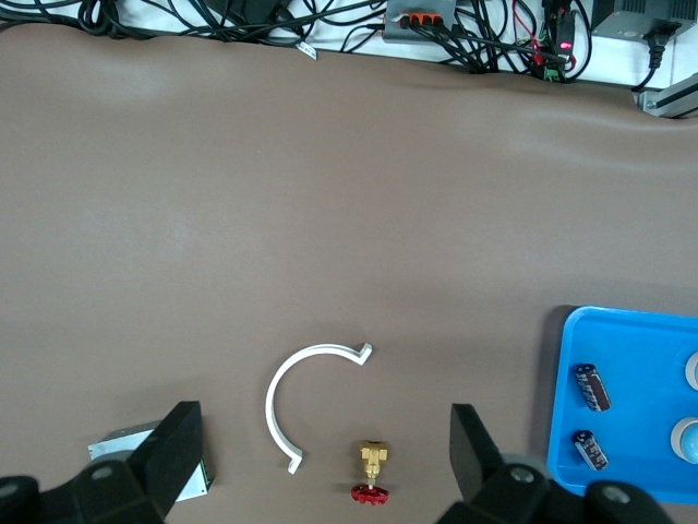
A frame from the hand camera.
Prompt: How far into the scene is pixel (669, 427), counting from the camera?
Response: 621 millimeters

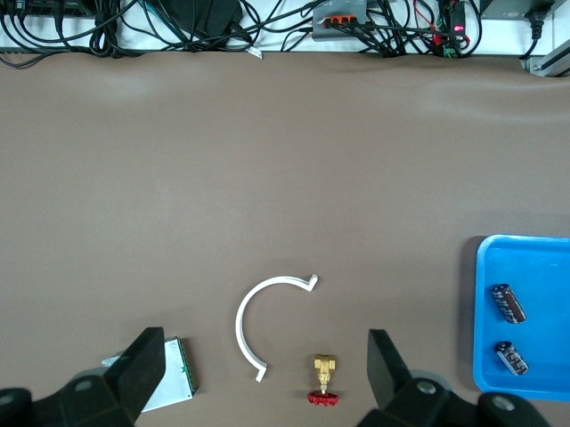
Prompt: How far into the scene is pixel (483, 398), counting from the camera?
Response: 98 millimeters

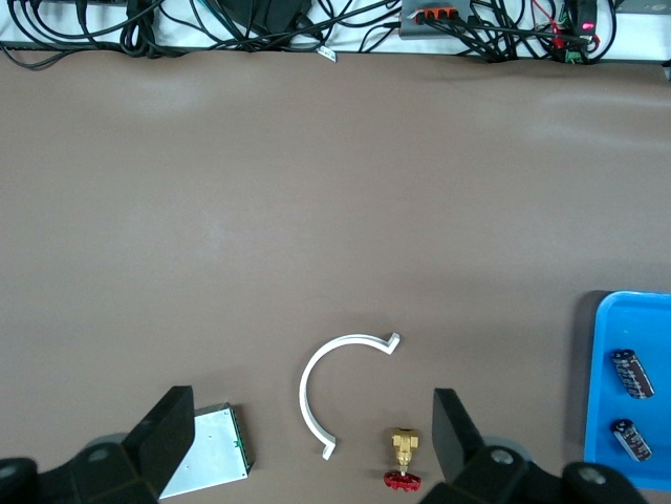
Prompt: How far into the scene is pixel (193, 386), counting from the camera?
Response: 591 millimeters

